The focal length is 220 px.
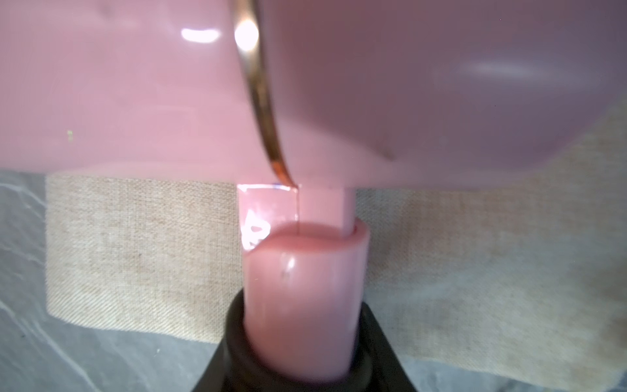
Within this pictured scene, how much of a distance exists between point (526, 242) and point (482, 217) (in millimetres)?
23

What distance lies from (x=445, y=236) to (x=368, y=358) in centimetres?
5.9

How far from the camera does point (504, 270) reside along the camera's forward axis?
0.322 ft

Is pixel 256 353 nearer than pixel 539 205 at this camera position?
Yes

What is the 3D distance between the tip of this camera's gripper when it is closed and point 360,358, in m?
0.032

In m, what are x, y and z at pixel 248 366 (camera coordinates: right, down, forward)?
(-0.015, 0.043, 0.058)

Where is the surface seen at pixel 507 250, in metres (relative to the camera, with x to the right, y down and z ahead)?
(0.089, 0.025, 0.097)

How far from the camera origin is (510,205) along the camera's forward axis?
0.311 ft

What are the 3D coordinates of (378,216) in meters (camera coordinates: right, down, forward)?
(0.032, 0.010, 0.096)

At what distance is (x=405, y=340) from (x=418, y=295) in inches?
0.85

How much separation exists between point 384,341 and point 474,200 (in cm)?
6.7

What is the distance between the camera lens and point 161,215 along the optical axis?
96 millimetres

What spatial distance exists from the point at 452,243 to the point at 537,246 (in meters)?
0.037

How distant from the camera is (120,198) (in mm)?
94

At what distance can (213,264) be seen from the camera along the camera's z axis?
9.9 cm

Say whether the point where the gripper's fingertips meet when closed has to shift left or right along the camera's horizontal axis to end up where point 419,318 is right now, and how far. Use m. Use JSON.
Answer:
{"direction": "right", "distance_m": 0.052}

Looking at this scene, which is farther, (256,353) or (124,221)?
(124,221)

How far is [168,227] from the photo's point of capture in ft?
0.317

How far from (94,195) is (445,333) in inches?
6.59

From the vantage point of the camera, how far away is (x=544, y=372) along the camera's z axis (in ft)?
0.341

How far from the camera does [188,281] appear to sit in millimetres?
100

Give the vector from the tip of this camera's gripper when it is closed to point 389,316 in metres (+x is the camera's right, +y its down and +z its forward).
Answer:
(0.038, 0.003, 0.006)

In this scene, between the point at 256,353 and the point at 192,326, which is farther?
the point at 192,326

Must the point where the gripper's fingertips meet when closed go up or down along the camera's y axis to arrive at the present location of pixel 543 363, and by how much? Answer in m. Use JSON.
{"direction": "down", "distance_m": 0.025}

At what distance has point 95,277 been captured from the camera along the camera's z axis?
100 millimetres
